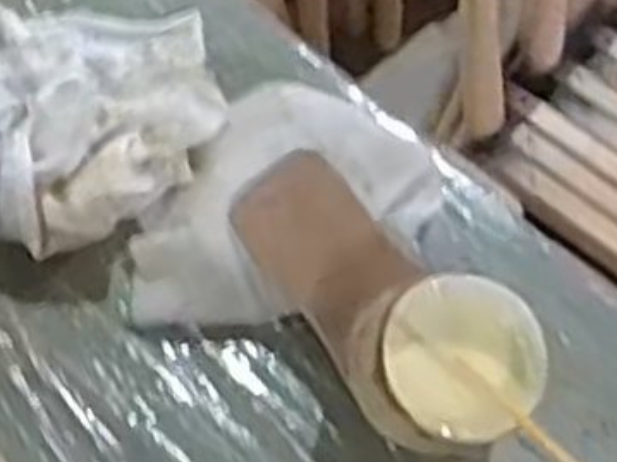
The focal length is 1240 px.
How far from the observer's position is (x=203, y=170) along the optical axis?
640 millimetres

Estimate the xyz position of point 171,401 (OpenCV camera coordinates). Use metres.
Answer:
(-0.069, 0.084, 0.612)

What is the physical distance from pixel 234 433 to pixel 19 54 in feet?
0.77

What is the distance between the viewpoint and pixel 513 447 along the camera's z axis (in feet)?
2.04

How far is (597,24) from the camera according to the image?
1305 millimetres

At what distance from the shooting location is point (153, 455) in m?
0.60

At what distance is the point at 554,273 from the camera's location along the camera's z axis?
0.66m

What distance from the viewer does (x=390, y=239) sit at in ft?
2.12

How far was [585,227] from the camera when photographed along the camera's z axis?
119.1 cm

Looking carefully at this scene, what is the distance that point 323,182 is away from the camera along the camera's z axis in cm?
63.3

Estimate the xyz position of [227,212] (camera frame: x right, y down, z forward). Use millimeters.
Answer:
(-42, -10, 625)

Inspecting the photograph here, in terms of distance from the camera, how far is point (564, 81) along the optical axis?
4.077ft

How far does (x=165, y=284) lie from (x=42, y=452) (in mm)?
104

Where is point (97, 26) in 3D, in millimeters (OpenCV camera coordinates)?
(-121, -117, 695)
